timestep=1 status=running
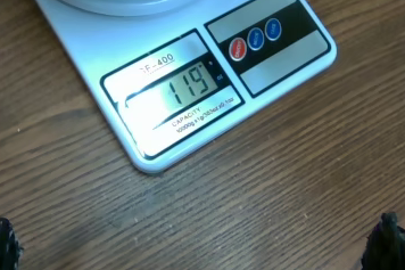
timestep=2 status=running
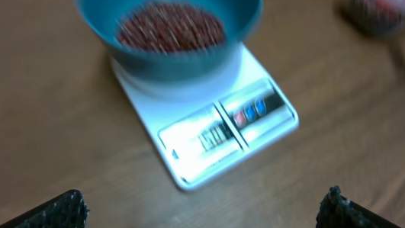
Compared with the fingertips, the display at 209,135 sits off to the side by 0.4 centimetres right.
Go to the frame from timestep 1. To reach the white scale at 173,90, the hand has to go left.
